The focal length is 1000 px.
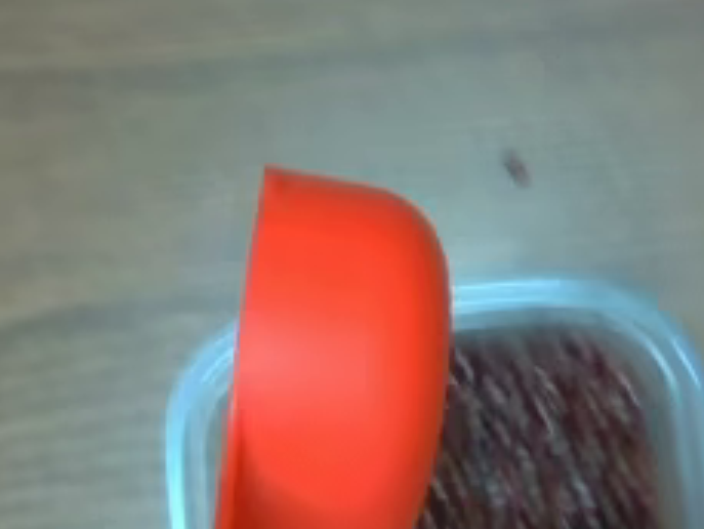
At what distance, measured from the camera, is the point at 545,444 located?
322mm

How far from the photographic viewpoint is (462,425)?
0.328 meters

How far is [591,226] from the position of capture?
365 millimetres

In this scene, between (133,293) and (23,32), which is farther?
(23,32)

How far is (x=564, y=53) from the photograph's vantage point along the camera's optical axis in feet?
1.242

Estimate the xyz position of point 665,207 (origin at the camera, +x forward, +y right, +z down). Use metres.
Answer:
(0.364, 0.108, -0.019)

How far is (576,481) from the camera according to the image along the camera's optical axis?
31.8cm

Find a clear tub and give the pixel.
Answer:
(653,484)

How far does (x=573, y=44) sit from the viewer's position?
379mm

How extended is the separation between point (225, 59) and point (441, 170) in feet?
0.313

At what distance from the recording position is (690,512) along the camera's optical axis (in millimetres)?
281

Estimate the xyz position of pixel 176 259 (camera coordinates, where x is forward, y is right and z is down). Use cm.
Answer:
(38.3, -6.8, -0.1)

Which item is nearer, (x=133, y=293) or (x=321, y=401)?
(x=321, y=401)

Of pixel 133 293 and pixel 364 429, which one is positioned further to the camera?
pixel 133 293

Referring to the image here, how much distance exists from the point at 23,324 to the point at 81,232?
0.043 metres

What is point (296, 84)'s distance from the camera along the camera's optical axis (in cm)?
39.0

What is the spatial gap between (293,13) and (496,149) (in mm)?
95

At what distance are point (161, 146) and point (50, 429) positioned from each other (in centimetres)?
11.9

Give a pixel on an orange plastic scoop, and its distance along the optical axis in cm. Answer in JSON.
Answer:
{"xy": [339, 373], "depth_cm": 12.4}
